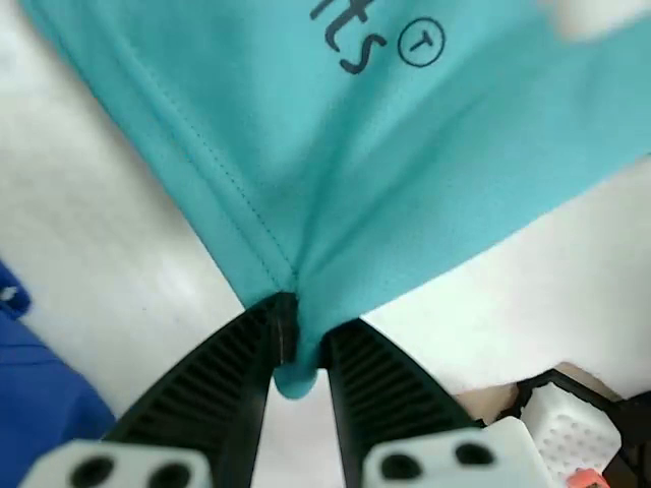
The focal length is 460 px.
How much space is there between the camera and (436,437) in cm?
7.8

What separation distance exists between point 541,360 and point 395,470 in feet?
0.580

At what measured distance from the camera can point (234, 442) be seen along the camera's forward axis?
83 mm

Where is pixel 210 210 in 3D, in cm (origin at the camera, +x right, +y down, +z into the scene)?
(-3.6, -1.0, 14.2)

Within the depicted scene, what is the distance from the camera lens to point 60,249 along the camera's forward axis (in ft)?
0.559

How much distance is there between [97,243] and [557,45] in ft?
0.566

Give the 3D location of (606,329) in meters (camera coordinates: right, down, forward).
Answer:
(0.133, 0.040, 0.217)

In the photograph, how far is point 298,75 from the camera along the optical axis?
0.139m

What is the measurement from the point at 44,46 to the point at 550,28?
15.6 centimetres

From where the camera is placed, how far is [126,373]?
20.4 cm

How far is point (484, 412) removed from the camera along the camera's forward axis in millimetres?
243

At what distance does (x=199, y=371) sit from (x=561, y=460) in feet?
0.736

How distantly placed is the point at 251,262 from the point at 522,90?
101mm

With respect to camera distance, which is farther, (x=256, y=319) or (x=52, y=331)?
(x=52, y=331)

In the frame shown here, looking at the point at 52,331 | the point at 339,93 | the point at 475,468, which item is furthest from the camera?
the point at 52,331

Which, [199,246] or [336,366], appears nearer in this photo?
[336,366]

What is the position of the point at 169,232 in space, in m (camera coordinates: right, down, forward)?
(-0.058, -0.005, 0.172)

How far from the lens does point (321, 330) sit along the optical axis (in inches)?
4.77

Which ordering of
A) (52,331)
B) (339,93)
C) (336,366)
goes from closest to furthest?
(336,366)
(339,93)
(52,331)

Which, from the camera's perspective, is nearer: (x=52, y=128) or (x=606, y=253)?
(x=52, y=128)

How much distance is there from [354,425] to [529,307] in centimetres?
14.8

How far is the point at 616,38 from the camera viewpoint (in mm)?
149

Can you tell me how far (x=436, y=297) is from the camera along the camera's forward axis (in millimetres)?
200
